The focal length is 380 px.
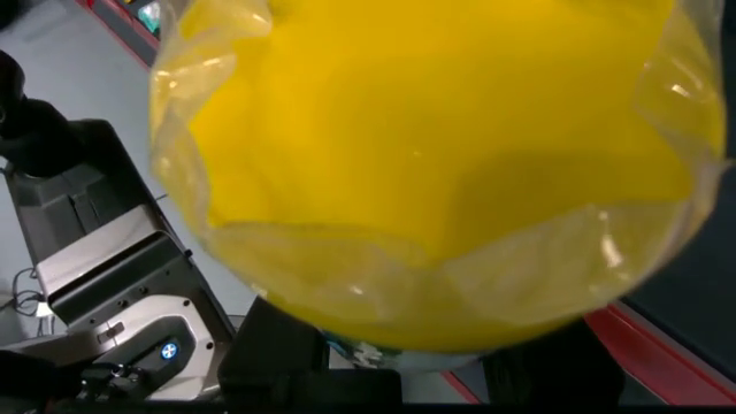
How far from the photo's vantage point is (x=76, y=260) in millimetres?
452

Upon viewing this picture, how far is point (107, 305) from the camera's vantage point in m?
0.449

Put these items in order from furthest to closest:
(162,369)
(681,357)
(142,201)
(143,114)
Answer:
(143,114) → (142,201) → (162,369) → (681,357)

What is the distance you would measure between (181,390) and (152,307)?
0.100 m

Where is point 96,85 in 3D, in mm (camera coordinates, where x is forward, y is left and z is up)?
(1944, 1404, 641)

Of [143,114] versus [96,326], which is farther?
[143,114]

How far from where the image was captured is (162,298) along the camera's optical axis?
0.442 metres

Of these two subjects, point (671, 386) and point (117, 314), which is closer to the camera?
point (671, 386)

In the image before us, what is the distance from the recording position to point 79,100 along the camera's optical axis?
6.218 feet

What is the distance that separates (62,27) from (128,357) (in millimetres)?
2594

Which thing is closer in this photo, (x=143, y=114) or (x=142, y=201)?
(x=142, y=201)

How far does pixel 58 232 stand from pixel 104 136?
0.155m

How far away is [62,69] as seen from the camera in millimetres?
2007

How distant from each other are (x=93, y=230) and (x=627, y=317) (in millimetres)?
563

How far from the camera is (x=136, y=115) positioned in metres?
1.838

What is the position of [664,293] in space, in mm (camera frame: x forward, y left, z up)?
(252, -198, -56)

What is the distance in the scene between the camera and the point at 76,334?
0.425 m

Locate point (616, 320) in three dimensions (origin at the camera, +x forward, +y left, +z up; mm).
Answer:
(258, -170, -76)

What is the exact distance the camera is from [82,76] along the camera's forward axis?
1.980 meters

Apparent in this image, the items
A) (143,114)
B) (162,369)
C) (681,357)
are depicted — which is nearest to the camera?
(681,357)

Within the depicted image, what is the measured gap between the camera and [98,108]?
186.7 centimetres

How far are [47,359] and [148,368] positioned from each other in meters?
0.091

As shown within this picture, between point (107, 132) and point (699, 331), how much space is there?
0.696 m
